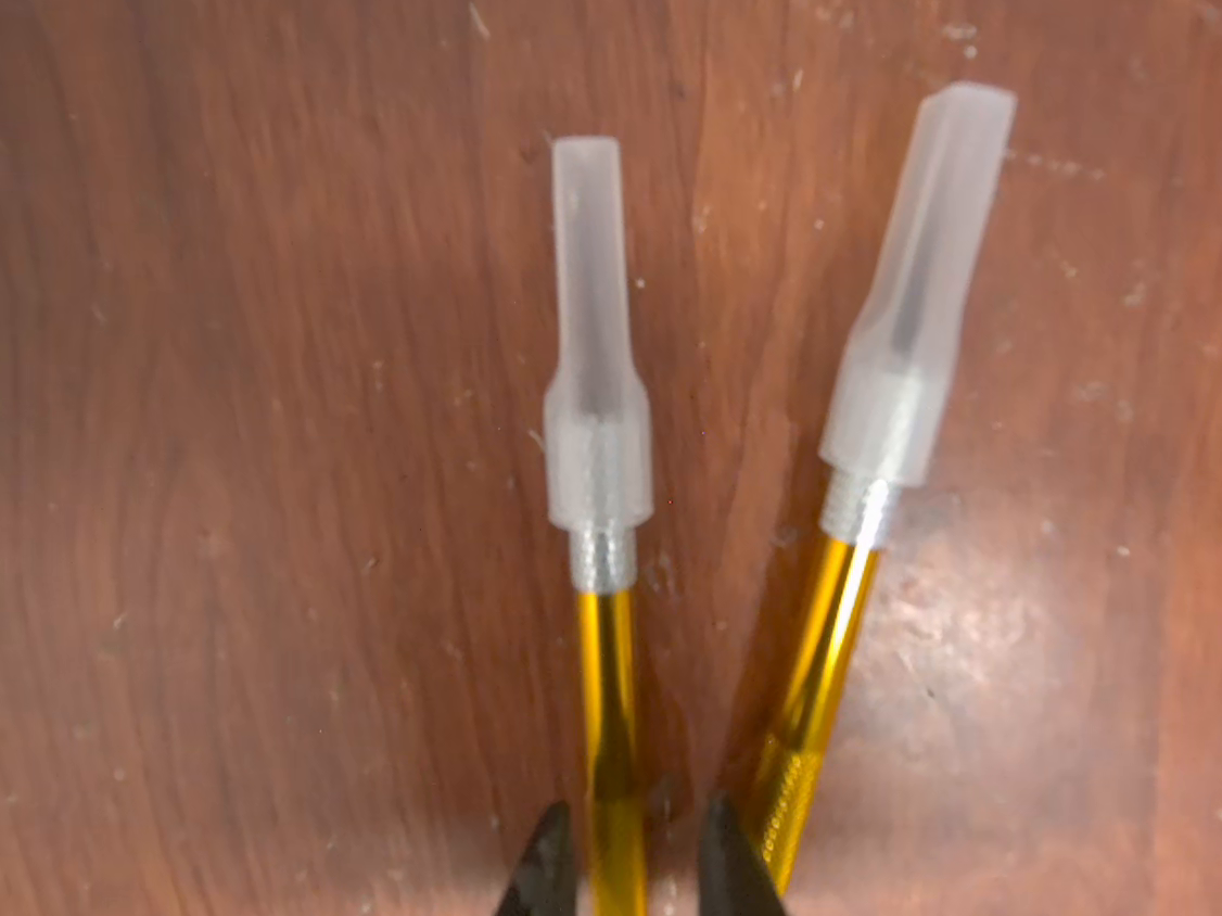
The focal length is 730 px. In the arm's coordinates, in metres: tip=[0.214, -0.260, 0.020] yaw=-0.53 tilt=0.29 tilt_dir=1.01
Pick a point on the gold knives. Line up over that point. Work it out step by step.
Gold knives: at (614, 730)
Going straight down, the gripper lands at: (643, 782)
Offset right in the picture ≈ -0.004 m
Offset up in the picture ≈ 0.011 m
Picture right, in the arm's axes = (cos(yaw), sin(yaw)) = (cos(-0.53), sin(-0.53)) = (0.863, -0.506)
Picture up, in the arm's axes = (-sin(yaw), cos(yaw)) = (0.506, 0.863)
Move = offset right × picture right + offset up × picture up = -0.004 × (0.863, -0.506) + 0.011 × (0.506, 0.863) = (0.002, 0.012) m
Goal = tip + move = (0.214, -0.260) + (0.002, 0.012) = (0.216, -0.248) m
Length of the move = √(0.002² + 0.012²) = 0.012 m
Lined up to begin with (within 0.02 m)? 0.012 < 0.02, so yes
